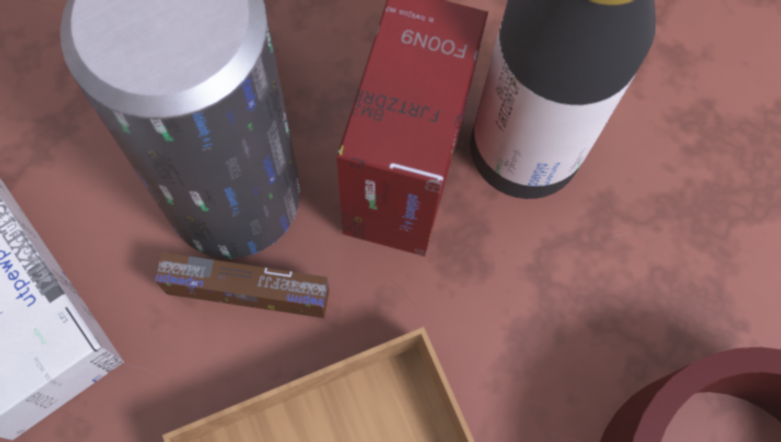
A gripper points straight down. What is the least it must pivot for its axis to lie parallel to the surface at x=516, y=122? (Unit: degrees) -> 0 deg
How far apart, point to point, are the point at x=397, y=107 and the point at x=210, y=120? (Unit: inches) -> 2.8 inches
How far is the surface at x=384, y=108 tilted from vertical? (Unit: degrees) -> 90 deg
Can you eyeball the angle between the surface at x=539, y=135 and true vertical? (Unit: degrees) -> 0 deg
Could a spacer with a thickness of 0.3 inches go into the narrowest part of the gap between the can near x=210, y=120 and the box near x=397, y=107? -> yes
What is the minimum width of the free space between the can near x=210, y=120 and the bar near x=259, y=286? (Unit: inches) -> 0.2 inches
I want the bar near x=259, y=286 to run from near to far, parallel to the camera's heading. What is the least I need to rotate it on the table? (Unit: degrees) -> 86 deg
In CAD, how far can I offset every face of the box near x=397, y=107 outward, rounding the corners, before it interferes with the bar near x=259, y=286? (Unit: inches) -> 0.9 inches
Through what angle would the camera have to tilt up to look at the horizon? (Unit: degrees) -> 71 deg
